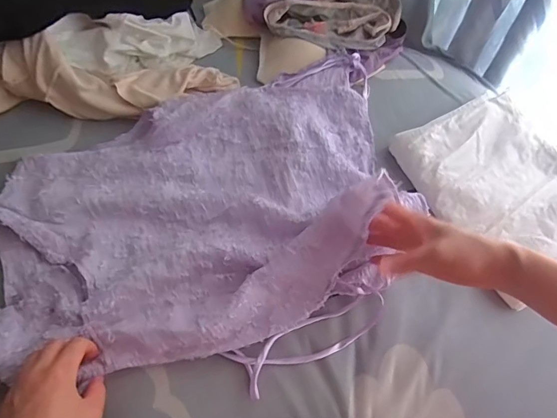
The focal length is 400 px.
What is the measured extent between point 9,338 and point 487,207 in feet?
2.02

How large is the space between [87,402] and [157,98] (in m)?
0.42

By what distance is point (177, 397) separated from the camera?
45.3 centimetres

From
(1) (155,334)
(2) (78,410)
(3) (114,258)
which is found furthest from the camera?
(3) (114,258)

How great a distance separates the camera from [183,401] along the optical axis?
1.489 feet

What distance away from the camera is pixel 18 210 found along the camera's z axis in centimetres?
53.9

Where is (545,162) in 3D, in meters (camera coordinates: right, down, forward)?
(0.384, -0.066, 0.567)

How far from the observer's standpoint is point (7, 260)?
1.700 ft

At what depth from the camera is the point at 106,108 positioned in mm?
617

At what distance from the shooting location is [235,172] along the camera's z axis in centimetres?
58.7

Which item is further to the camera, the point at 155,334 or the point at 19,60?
the point at 19,60

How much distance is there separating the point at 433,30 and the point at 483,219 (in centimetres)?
41.5

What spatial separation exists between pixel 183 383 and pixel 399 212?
32.0 cm

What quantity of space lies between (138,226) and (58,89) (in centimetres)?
24.4

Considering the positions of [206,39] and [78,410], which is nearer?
[78,410]

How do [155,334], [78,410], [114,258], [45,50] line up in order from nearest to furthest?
[78,410] → [155,334] → [114,258] → [45,50]

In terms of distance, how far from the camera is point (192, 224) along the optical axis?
54.0 cm

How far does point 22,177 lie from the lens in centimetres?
57.1

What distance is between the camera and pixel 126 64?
678mm

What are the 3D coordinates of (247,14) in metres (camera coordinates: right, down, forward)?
(-0.052, -0.330, 0.712)

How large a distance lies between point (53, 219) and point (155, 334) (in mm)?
223

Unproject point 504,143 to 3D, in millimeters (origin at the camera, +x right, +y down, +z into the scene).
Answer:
(327, -93, 573)

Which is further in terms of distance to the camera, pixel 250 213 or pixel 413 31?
pixel 413 31
